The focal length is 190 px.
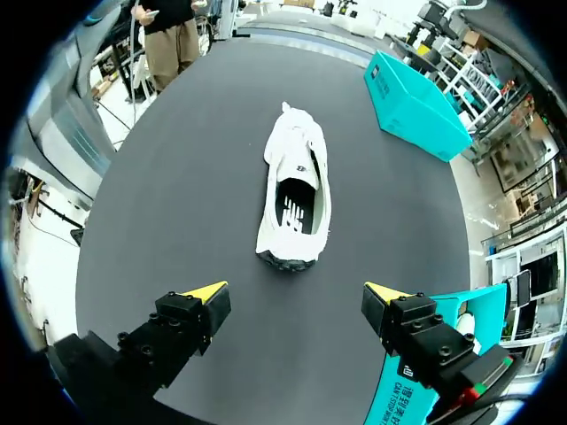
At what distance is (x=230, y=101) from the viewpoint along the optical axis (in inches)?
14.52

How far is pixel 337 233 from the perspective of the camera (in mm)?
306

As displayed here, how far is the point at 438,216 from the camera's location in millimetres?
377

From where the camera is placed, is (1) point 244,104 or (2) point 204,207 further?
(1) point 244,104

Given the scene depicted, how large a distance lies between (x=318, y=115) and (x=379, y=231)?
299mm

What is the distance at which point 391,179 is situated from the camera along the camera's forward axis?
375 mm

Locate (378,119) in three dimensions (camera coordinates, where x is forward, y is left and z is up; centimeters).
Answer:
(44.1, -23.1, 27.8)

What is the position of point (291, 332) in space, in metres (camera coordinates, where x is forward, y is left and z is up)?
(0.237, 0.009, -0.169)

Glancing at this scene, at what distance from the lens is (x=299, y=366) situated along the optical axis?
0.718ft

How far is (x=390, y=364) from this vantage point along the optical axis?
22.0cm

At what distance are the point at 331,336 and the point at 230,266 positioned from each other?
19.0cm

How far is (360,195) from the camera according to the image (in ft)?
1.12

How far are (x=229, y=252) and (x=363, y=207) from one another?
9.74 inches

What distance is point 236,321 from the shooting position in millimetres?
228

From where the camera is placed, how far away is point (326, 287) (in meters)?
0.27

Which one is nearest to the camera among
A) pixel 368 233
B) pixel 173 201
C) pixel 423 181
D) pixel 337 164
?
pixel 173 201

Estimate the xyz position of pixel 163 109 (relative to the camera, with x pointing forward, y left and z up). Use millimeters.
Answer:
(331, 351, 284)

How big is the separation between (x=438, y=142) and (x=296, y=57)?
0.59 metres

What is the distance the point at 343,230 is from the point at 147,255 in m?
0.34

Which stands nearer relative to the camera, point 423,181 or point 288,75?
point 423,181

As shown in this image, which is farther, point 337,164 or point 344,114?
point 344,114

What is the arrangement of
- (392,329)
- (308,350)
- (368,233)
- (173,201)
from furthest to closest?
1. (368,233)
2. (173,201)
3. (308,350)
4. (392,329)

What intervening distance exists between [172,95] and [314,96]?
0.41 meters
